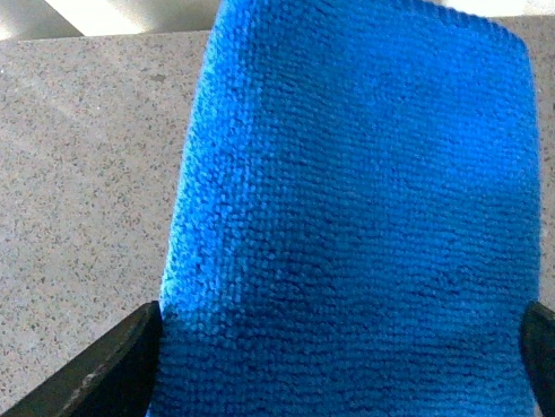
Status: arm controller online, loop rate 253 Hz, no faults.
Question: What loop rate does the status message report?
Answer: 253 Hz

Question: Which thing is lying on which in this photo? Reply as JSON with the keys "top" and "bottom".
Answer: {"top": "blue towel", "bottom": "speckled surface"}

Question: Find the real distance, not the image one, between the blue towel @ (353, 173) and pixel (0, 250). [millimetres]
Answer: 330 millimetres

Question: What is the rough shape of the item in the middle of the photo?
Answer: roughly rectangular

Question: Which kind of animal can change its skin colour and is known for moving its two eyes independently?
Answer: The chameleon can change its skin colour and move its eyes independently.

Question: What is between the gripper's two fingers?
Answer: a blue towel

